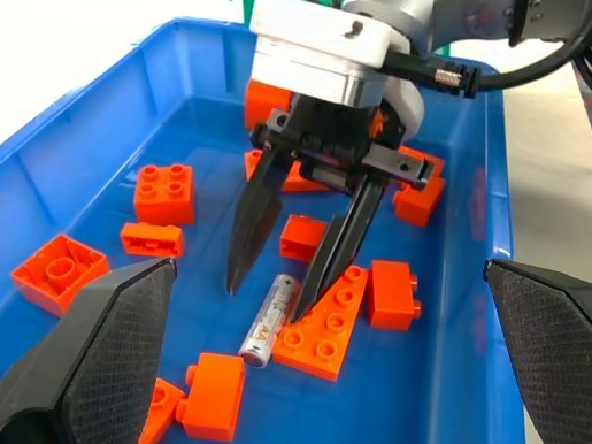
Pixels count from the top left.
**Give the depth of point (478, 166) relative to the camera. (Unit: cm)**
around 23.4 centimeters

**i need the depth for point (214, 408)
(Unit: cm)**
around 17.8 centimeters

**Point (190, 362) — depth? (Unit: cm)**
around 20.4 centimeters

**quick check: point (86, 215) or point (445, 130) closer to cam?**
point (86, 215)

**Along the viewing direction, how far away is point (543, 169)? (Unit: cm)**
around 32.6 centimeters

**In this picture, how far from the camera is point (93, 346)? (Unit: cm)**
around 6.4 centimeters

